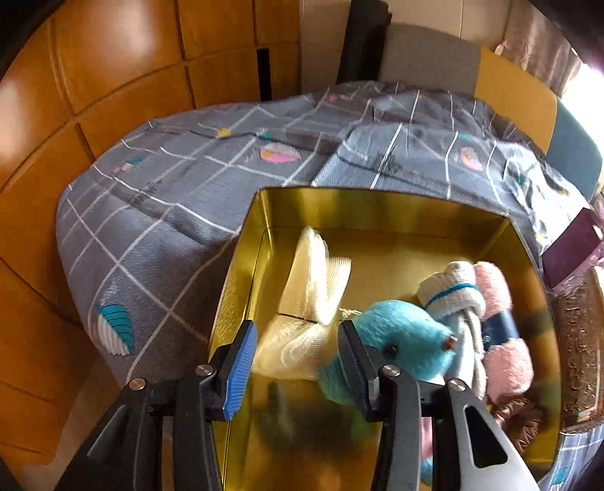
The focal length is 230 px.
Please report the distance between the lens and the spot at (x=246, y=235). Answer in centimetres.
~17.6 cm.

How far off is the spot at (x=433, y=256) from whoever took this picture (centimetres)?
~20.9 cm.

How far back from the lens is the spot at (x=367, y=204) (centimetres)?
~20.1 cm.

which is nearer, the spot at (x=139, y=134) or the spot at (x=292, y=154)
The spot at (x=292, y=154).

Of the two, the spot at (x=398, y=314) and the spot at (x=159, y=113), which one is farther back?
The spot at (x=159, y=113).

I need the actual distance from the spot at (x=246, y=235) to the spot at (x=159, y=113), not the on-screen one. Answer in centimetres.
~67.8 cm.

